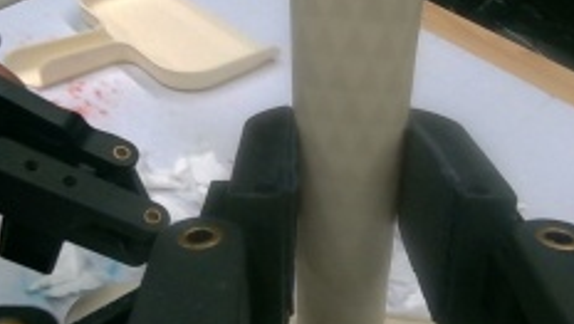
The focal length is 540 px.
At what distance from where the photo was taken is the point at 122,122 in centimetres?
37.8

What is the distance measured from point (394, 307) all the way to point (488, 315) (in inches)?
8.48

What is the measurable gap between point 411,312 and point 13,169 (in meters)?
0.214

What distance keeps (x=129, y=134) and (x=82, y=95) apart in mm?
58

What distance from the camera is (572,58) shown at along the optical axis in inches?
67.54

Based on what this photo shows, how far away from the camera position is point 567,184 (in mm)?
375

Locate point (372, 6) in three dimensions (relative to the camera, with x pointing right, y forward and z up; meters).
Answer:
(0.013, 0.080, 0.024)

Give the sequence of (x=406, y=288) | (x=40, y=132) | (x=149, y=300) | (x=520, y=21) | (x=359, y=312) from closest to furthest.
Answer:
1. (x=149, y=300)
2. (x=359, y=312)
3. (x=40, y=132)
4. (x=406, y=288)
5. (x=520, y=21)

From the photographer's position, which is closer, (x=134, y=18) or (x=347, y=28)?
(x=347, y=28)

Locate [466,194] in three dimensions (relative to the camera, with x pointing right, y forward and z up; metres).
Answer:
(0.025, 0.075, -0.005)

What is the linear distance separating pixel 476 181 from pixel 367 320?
1.98 inches

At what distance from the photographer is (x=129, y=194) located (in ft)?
0.501

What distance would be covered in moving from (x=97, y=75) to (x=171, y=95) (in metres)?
0.062

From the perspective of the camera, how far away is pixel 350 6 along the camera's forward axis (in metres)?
0.080

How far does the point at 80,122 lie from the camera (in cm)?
15.6

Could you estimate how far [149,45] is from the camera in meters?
0.454

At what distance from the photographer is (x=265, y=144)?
9.1 centimetres

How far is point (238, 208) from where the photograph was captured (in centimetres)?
7.7

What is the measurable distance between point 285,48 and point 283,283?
0.412 meters

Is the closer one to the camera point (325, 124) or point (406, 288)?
point (325, 124)

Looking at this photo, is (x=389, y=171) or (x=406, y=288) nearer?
(x=389, y=171)

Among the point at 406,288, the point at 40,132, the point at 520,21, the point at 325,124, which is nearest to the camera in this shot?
the point at 325,124

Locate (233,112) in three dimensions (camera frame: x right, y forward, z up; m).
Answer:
(-0.039, 0.399, 0.037)
